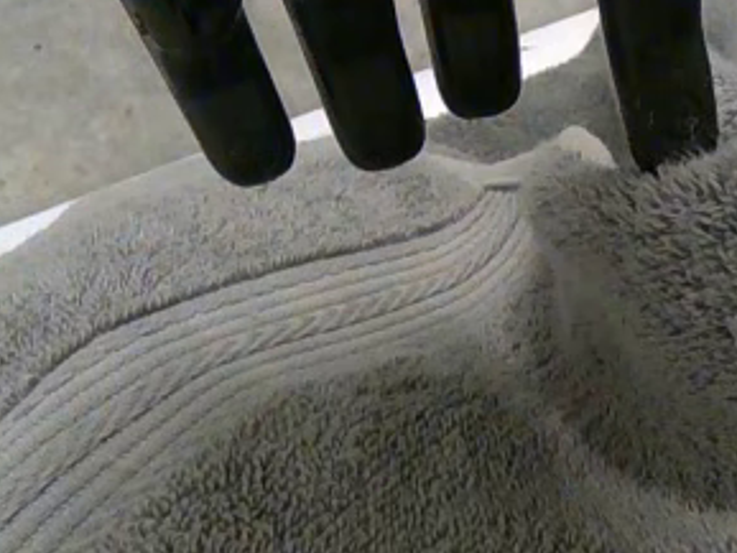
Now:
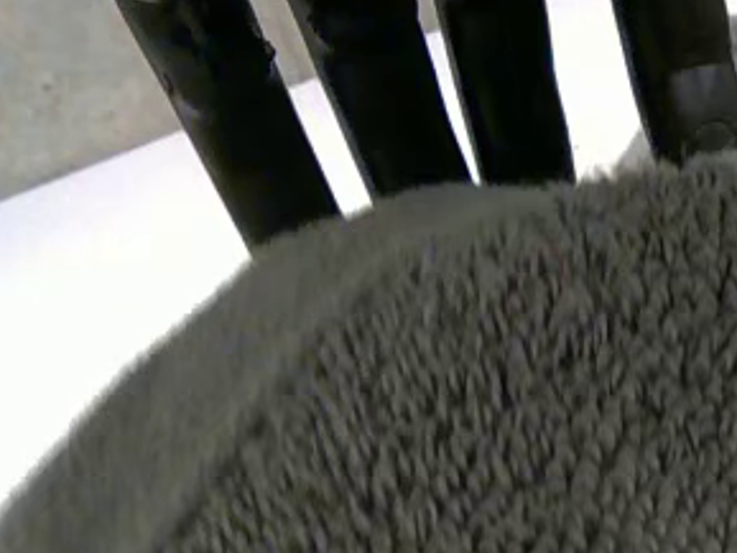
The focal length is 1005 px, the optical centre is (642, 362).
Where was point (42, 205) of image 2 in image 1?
out of view
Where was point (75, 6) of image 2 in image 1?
out of view
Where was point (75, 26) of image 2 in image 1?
out of view
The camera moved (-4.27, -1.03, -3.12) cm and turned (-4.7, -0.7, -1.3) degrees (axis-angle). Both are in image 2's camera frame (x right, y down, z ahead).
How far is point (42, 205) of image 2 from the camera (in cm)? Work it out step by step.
Match in image 1: out of view, so can't triangulate
Depth by eye ≈ 56.9 cm
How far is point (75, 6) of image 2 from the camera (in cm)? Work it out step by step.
Match in image 1: out of view, so can't triangulate
Depth by eye ≈ 58.1 cm
